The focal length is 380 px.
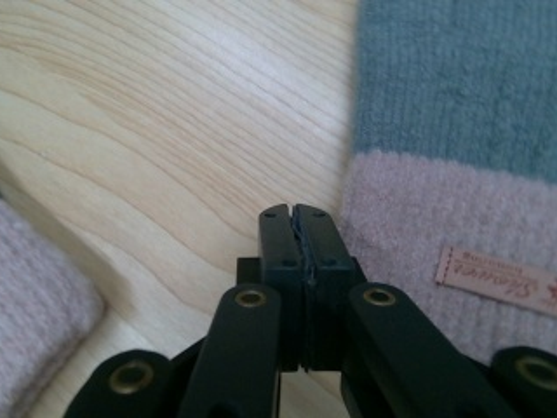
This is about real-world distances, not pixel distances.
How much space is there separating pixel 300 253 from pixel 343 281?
11 millimetres

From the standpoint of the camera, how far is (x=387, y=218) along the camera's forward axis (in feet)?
0.325

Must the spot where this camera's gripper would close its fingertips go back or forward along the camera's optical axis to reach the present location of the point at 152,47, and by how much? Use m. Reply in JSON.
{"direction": "forward", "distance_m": 0.021}

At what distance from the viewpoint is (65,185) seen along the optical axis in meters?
0.125

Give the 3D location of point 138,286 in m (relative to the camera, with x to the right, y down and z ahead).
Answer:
(-0.044, 0.025, 0.118)

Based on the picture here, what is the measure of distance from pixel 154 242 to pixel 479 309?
9.4cm

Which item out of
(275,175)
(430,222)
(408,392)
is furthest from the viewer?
(275,175)

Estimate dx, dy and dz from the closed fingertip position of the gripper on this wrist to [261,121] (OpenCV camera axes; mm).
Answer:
(-8, -36, 14)

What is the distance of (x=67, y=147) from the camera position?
0.419ft

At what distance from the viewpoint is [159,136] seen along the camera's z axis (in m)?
0.127

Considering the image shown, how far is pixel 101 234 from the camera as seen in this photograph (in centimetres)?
12.1

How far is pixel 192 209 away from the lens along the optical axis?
0.122 metres

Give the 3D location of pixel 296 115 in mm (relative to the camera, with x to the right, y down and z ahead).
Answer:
(6, -31, 126)

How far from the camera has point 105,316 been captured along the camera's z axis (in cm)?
11.6

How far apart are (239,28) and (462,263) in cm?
10.5

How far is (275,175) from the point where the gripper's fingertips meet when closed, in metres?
0.020

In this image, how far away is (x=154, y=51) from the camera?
133mm

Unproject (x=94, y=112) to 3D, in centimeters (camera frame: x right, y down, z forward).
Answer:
(-6.5, -3.4, 13.0)

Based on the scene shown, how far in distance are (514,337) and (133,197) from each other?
114 millimetres

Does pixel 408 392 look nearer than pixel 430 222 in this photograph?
Yes

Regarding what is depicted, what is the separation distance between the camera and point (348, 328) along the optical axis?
67mm

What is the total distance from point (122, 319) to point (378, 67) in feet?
0.380

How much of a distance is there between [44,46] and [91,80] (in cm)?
2.5

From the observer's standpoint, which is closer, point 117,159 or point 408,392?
point 408,392

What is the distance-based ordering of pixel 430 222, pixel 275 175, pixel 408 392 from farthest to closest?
pixel 275 175 > pixel 430 222 > pixel 408 392

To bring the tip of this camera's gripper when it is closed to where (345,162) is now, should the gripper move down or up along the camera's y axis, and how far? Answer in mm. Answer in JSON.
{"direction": "up", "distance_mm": 21}
